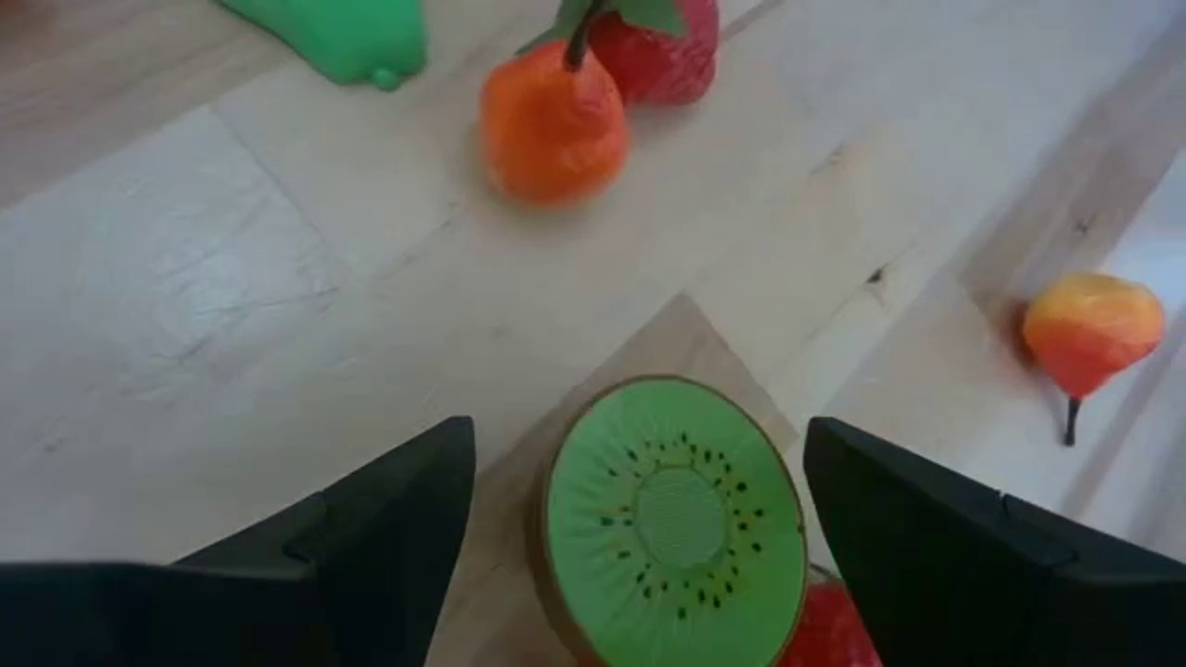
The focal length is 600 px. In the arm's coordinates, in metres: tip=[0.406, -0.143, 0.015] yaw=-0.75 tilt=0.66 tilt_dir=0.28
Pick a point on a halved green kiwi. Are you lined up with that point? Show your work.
Halved green kiwi: pixel (673, 512)
Spot straight below the gripper: (652, 444)
Error right in the picture ≈ -0.002 m
Error up in the picture ≈ -0.011 m
Picture right, in the arm's axes = (cos(yaw), sin(yaw)) = (cos(-0.75), sin(-0.75)) = (0.732, -0.682)
Picture up, in the arm's axes = (-sin(yaw), cos(yaw)) = (0.682, 0.732)
Move = error right * picture right + error up * picture up = -0.002 * (0.732, -0.682) + (-0.011) * (0.682, 0.732) = (-0.009, -0.007) m
Target = tip + move = (0.406, -0.143) + (-0.009, -0.007) = (0.397, -0.150) m
Length of the move = sqrt((-0.009)^2 + (-0.007)^2) = 0.011 m
Lined up (within 0.02 m)? 0.011 < 0.02, so yes
